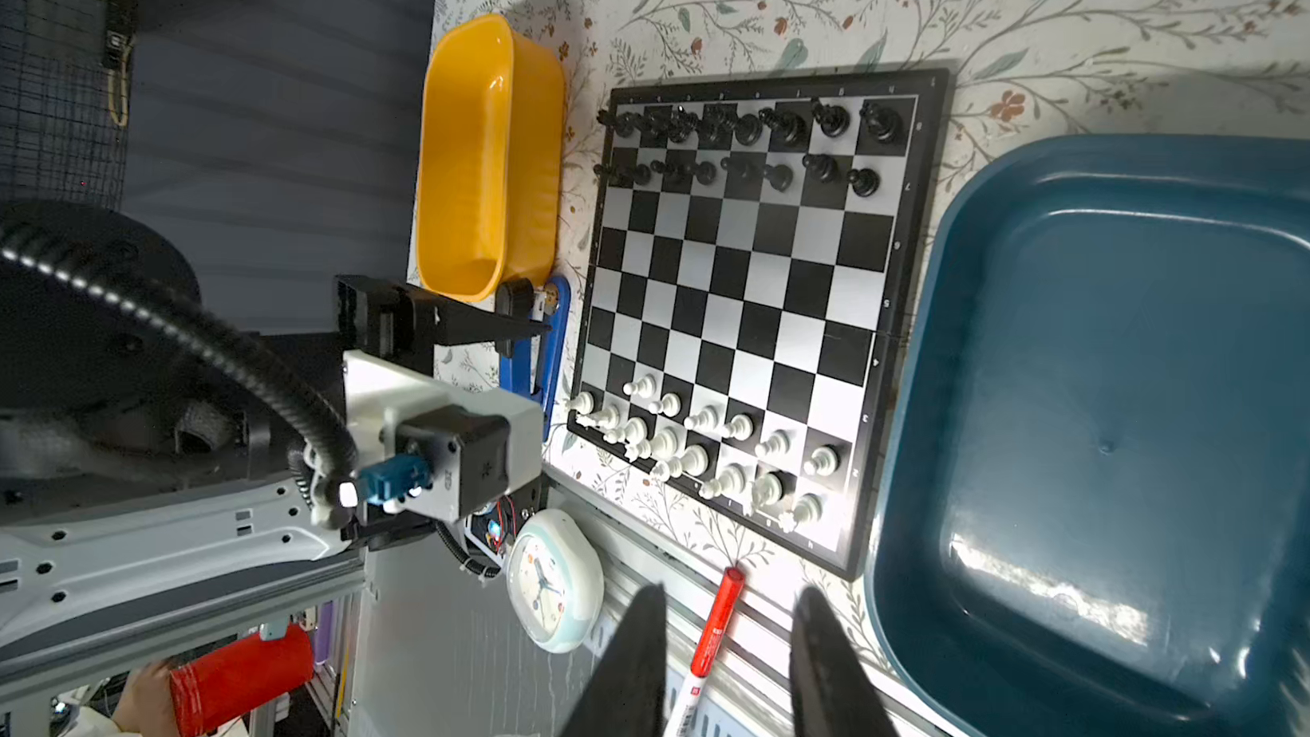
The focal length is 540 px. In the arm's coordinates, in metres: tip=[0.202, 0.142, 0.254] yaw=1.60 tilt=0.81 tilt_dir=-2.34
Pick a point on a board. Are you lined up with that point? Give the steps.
Board: at (749, 285)
Spot straight below the gripper: (993, 439)
Error right in the picture ≈ -0.147 m
Error up in the picture ≈ 0.088 m
Picture right, in the arm's axes = (cos(yaw), sin(yaw)) = (cos(1.60), sin(1.60)) = (-0.029, 1.000)
Picture up, in the arm's axes = (-sin(yaw), cos(yaw)) = (-1.000, -0.029)
Move = error right × picture right + error up × picture up = -0.147 × (-0.029, 1.000) + 0.088 × (-1.000, -0.029) = (-0.084, -0.150) m
Target = tip + move = (0.202, 0.142) + (-0.084, -0.150) = (0.118, -0.008) m
Length of the move = √((-0.084)² + (-0.150)²) = 0.172 m
Lined up (within 0.02 m)? 0.172 ≥ 0.02, so no
